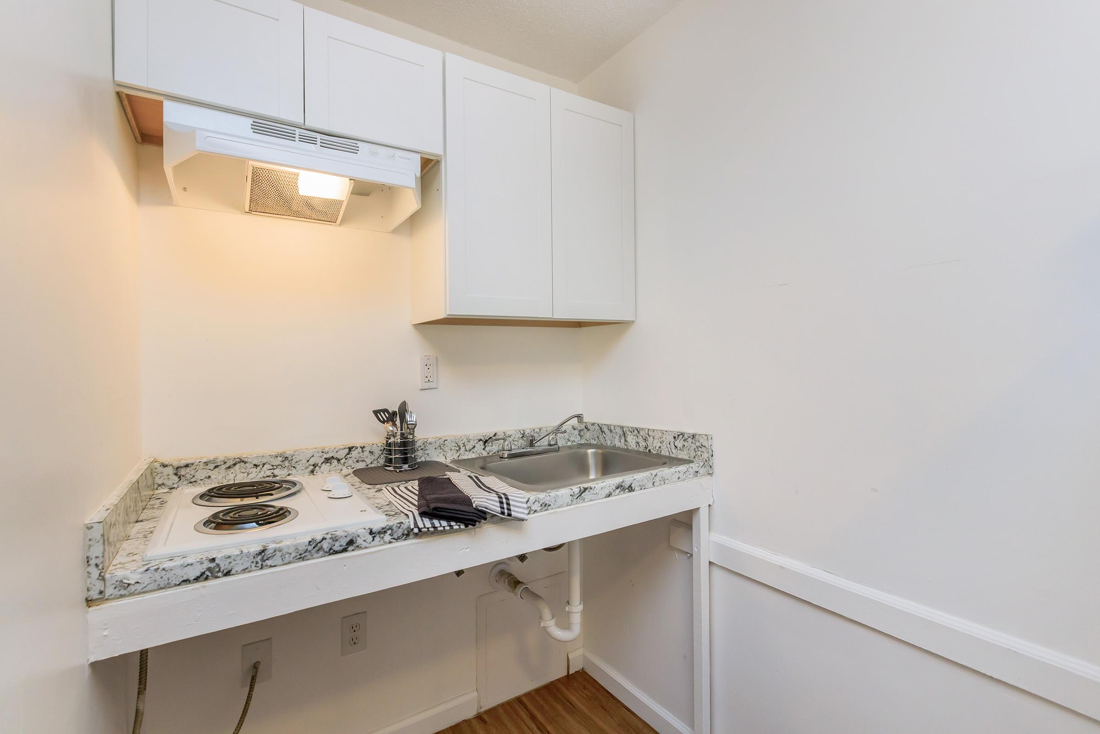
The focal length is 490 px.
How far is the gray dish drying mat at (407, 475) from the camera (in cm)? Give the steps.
Endpoints: (357, 477), (448, 467)
Actual size: about 28.8 cm
Apparent size = sqrt((448 - 357)^2 + (477 - 467)^2) = 92 px
Depth = focal length * actual size / apparent size = 490 * 28.8 / 92 = 153.4 cm
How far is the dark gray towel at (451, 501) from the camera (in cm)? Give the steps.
Endpoints: (417, 500), (486, 514)
Actual size: about 16.2 cm
Apparent size = sqrt((486 - 417)^2 + (514 - 500)^2) = 70 px
Depth = focal length * actual size / apparent size = 490 * 16.2 / 70 = 113.4 cm
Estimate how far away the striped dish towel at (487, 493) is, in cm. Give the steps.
Endpoints: (446, 475), (528, 499)
Actual size: about 21.1 cm
Apparent size = sqrt((528 - 446)^2 + (499 - 475)^2) = 85 px
Depth = focal length * actual size / apparent size = 490 * 21.1 / 85 = 121.6 cm
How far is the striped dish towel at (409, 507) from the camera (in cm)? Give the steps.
Endpoints: (383, 489), (466, 526)
Actual size: about 22.1 cm
Apparent size = sqrt((466 - 383)^2 + (526 - 489)^2) = 91 px
Depth = focal length * actual size / apparent size = 490 * 22.1 / 91 = 119.0 cm
